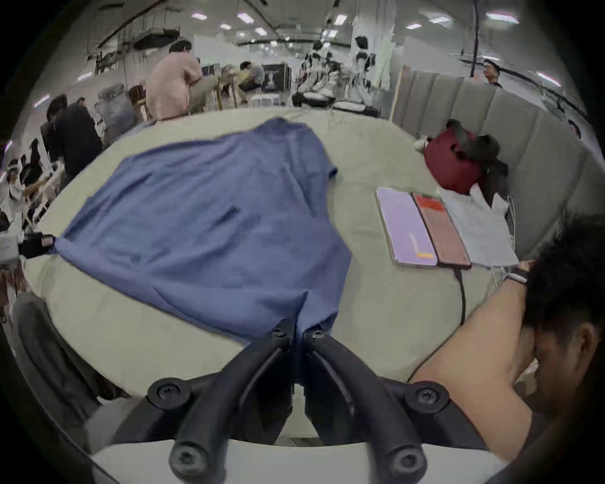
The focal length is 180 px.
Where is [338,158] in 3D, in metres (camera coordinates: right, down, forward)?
(0.079, -0.183, 0.360)

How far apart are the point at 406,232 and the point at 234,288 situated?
0.750 ft

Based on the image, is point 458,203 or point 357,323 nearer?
point 357,323

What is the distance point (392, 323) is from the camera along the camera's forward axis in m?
0.15

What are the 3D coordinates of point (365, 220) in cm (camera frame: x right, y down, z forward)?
(8.7, -3.1, 23.9)

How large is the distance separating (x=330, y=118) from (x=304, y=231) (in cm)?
66.6

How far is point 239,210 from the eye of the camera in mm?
228

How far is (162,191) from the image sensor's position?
0.26 meters

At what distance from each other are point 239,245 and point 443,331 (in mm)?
249

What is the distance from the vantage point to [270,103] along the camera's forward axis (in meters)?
1.49

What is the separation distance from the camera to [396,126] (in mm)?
719

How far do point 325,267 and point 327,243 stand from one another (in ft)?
0.09

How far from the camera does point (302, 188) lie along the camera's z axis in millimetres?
262

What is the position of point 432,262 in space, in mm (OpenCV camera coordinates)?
(173, 27, 197)

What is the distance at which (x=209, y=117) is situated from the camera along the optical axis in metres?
0.66

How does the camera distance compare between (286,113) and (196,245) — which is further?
(286,113)

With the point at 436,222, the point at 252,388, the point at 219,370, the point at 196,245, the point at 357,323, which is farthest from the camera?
the point at 436,222

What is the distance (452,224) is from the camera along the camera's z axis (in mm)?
246

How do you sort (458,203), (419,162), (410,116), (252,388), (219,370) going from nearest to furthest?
(252,388) < (219,370) < (458,203) < (419,162) < (410,116)

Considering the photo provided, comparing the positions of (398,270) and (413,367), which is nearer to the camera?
(413,367)

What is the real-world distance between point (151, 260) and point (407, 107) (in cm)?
106.1

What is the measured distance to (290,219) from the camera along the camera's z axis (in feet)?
0.69

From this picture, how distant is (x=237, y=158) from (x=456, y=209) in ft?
1.52
